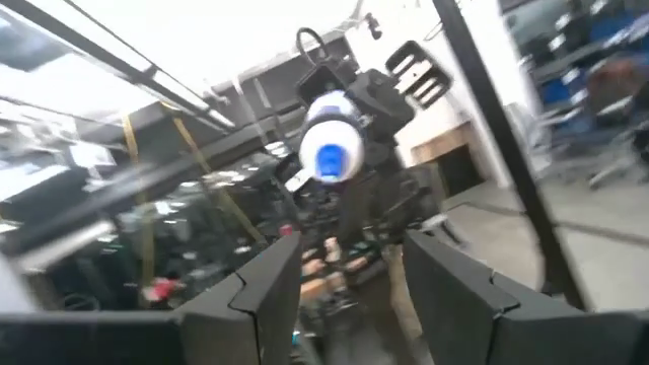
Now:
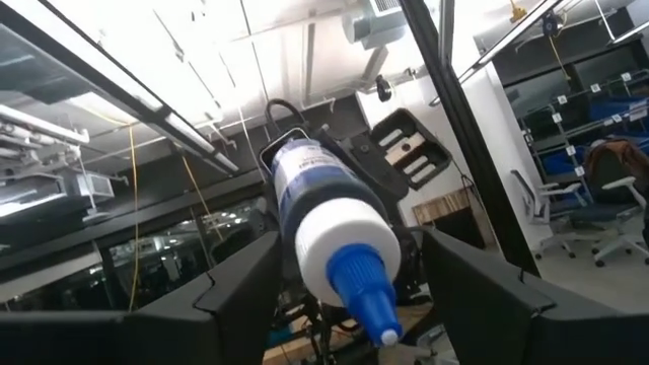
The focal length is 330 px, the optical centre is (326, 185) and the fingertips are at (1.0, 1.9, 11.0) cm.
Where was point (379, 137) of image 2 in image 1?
[393, 65]
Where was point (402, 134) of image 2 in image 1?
[413, 60]
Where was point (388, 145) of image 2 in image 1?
[401, 72]
